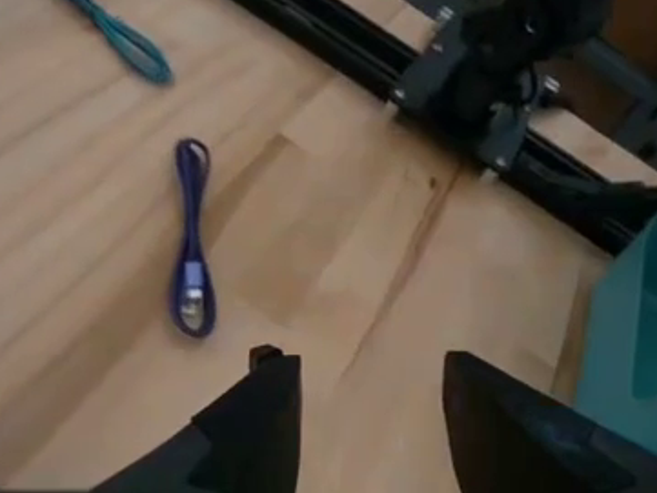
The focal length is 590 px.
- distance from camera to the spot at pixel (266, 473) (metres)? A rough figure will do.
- 0.07 metres
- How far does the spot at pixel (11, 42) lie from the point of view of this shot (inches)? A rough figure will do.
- 17 inches
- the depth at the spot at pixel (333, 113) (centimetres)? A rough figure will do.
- 52 centimetres
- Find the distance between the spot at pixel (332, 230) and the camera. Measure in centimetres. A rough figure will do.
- 44 centimetres
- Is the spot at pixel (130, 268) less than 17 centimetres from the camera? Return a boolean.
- False
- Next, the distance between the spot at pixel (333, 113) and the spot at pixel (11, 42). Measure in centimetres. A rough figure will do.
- 25 centimetres
